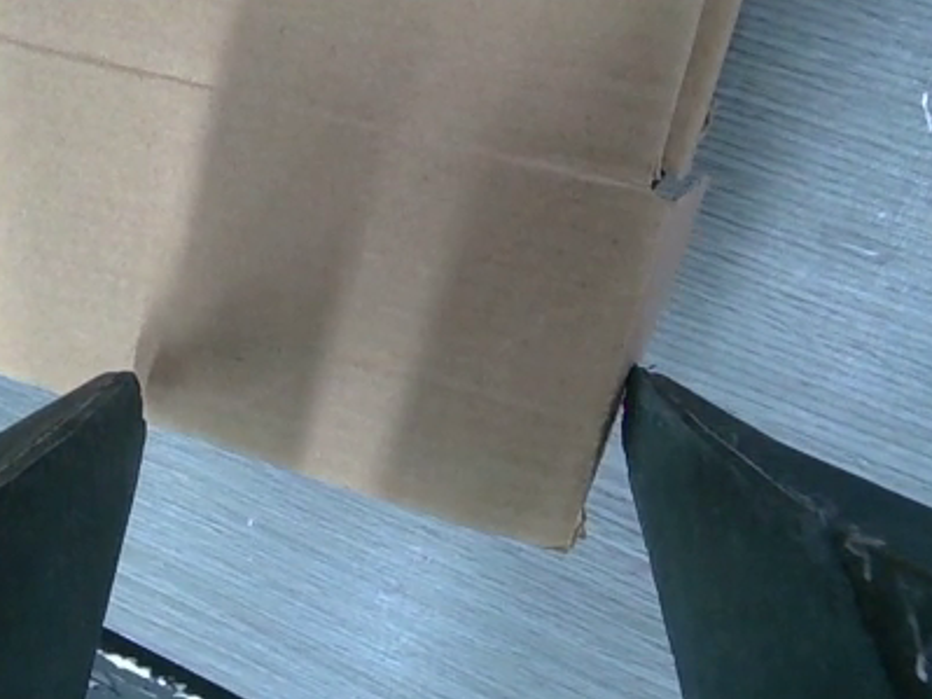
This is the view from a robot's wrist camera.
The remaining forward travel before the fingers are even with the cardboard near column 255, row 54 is 3.1 centimetres.
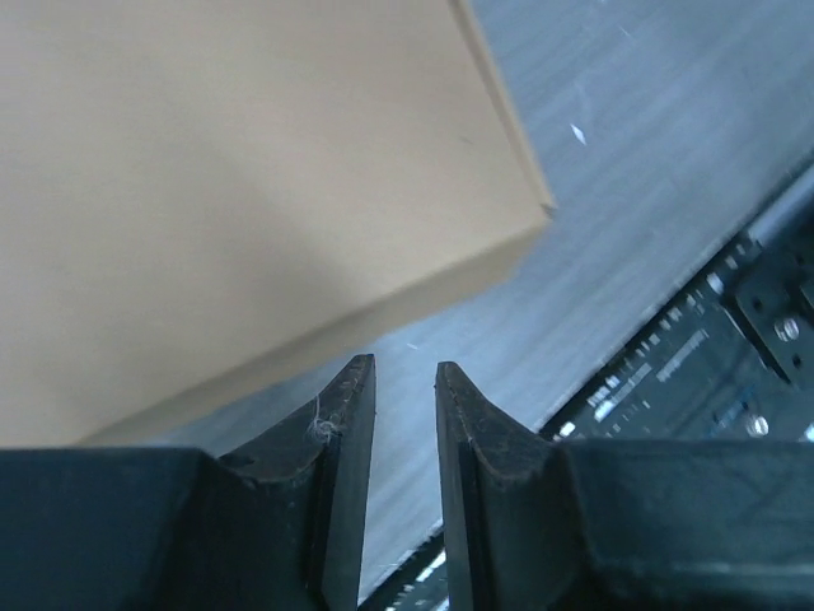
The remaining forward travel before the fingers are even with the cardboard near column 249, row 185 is 4.4 centimetres.
